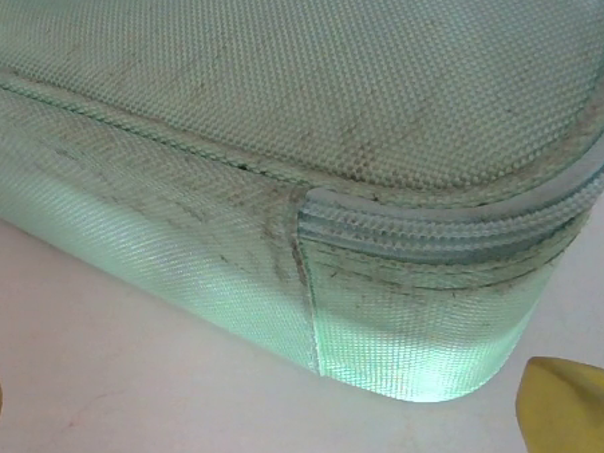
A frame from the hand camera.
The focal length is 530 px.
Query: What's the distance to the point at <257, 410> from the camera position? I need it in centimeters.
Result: 16.3
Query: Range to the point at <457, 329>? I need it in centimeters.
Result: 12.1
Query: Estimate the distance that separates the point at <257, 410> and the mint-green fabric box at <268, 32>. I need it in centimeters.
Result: 11.0
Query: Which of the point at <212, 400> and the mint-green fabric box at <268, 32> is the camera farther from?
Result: point at <212, 400>
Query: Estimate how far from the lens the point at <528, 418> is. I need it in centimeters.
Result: 9.8
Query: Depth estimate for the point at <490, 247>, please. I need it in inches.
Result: 3.8
